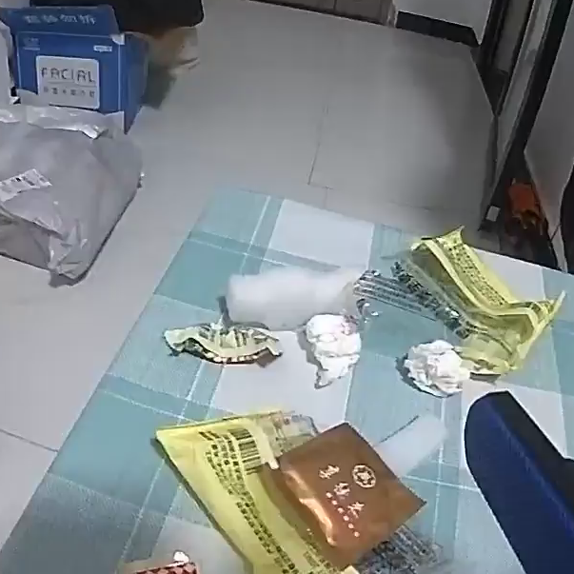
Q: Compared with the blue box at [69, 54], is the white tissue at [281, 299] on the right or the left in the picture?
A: Right.
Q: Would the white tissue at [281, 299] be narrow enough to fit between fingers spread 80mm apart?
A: Yep.
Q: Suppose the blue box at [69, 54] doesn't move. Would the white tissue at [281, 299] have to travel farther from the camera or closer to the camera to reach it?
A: Farther.
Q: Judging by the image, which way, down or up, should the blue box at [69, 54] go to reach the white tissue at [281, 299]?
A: Down.
